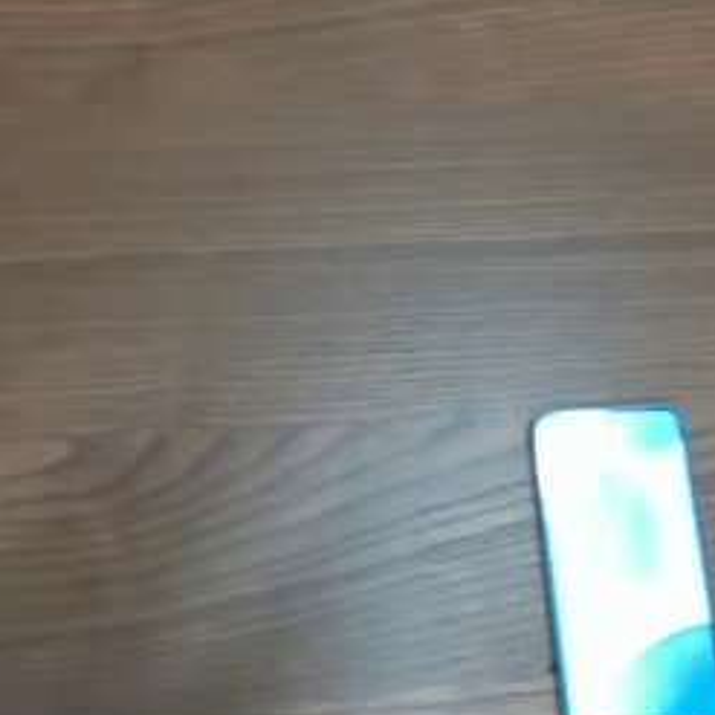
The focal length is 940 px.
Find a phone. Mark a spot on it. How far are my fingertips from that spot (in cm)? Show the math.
Where the fingertips would meet: at (407, 589), depth ≈ 9.5 cm
Phone: at (618, 496), depth ≈ 44.5 cm
Ahead = object depth − fingertip depth = 44.5 − 9.5 = 35.0 cm
Right of the fingertips ≈ 9.6 cm
Down from the fingertips ≈ 8.0 cm
Distance = √(ahead² + right² + down²) = √(35.0² + 9.6² + 8.0²) = 37.2 cm
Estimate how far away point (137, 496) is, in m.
0.425
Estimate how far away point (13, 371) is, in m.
0.437
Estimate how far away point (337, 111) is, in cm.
50.7
